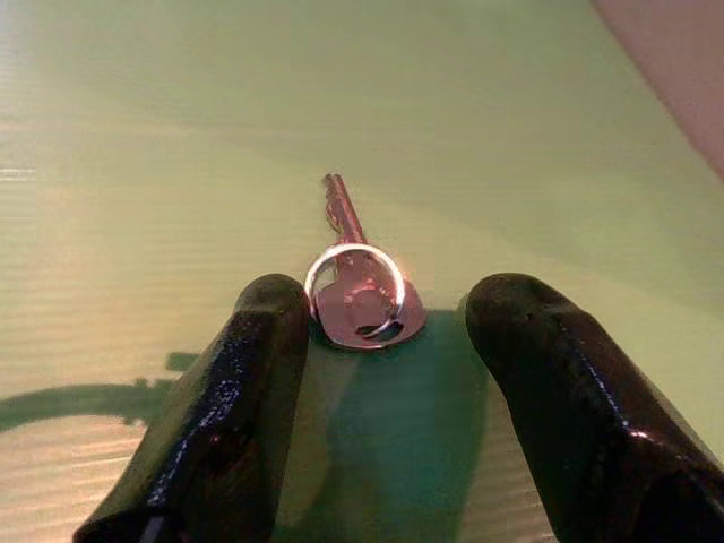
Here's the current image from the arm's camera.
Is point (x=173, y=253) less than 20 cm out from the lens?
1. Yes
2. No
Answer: 1. Yes
